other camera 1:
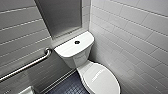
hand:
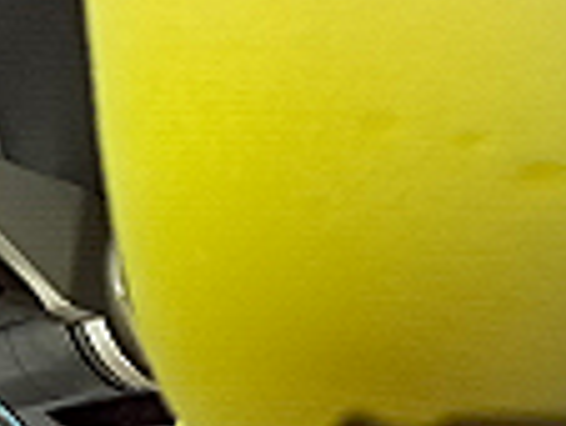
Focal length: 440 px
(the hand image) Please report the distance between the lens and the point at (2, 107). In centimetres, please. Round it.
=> I'd estimate 39 cm.
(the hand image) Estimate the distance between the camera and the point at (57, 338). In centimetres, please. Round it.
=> Its depth is about 24 cm.
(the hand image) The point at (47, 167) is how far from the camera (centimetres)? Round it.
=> I'd say 38 cm.
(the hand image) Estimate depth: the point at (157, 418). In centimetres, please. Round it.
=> Its depth is about 33 cm.
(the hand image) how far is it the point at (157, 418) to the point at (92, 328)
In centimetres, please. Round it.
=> Somewhere around 14 cm.
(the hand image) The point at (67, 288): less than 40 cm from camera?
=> yes
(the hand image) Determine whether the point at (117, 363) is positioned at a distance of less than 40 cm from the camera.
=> yes
